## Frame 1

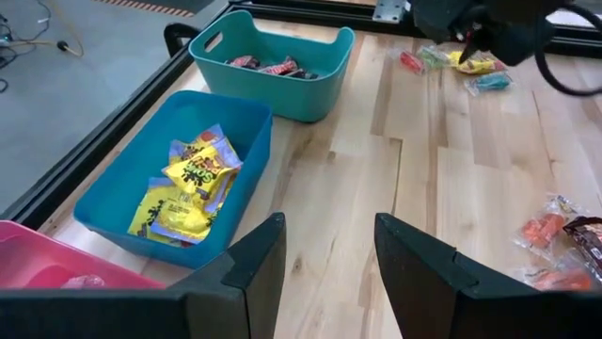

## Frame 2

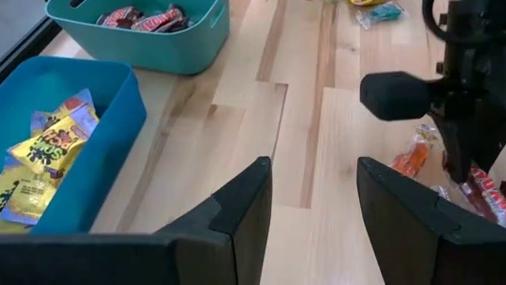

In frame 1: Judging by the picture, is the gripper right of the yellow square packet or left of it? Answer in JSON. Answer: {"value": "right"}
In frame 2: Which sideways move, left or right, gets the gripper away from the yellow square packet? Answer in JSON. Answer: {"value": "right"}
